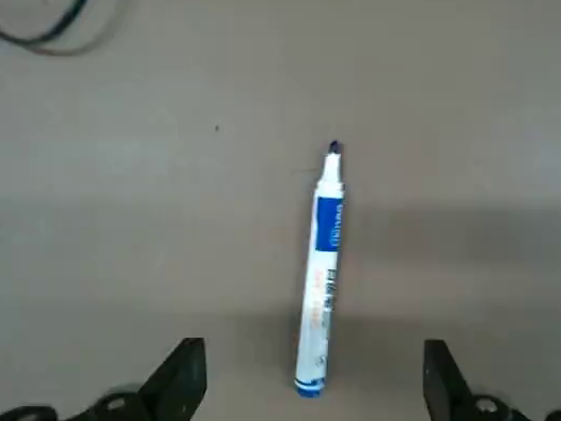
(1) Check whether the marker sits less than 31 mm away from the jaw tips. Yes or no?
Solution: No
